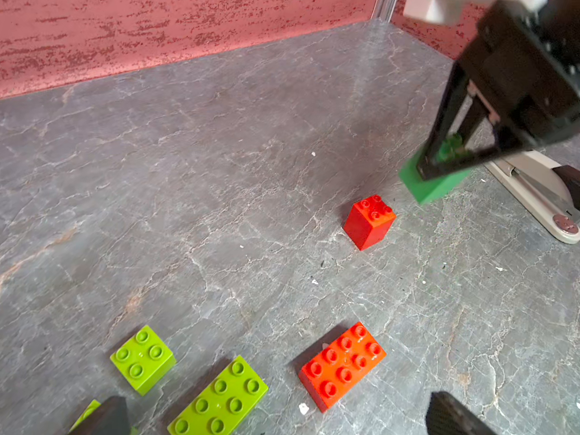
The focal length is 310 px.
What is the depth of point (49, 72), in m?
0.438
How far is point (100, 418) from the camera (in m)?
0.082
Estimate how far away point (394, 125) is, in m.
0.471
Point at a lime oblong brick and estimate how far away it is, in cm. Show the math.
Position in the image: (204, 426)
Opposite edges: (199, 394), (234, 429)
Apparent size = √((234 - 199)² + (429 - 394)²) = 49 px
Actual size ≈ 3.1 cm
Depth = focal length · actual size / apparent size = 310 · 3.1 / 49 = 19.6 cm
